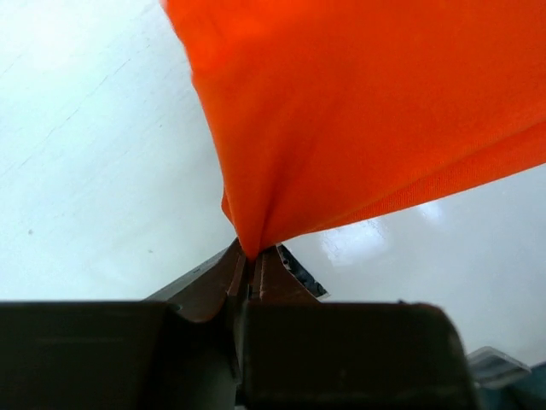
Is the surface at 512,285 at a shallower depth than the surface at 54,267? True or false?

false

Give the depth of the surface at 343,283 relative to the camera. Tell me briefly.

It's 0.389 m away.

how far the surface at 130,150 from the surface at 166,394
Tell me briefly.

Just about 0.247 m.

